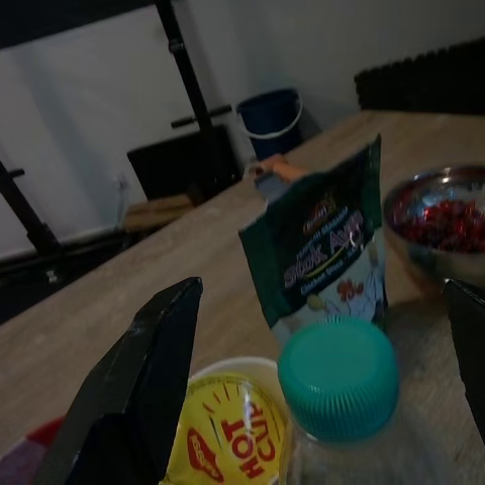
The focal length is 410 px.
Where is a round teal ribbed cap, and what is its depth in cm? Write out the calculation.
Position in the image: (336, 366)
Edge pixels: (322, 321), (358, 438)
Span in the image = √((358 − 322)² + (438 − 321)²) = 122 px
Real span ≈ 3.4 cm
Depth = focal length × real span / span in the image = 410 × 3.4 / 122 = 11.4 cm
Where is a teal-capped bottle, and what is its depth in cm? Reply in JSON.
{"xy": [350, 434], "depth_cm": 11.0}
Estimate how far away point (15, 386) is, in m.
0.470
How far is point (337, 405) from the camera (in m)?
0.106
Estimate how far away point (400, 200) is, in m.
0.442
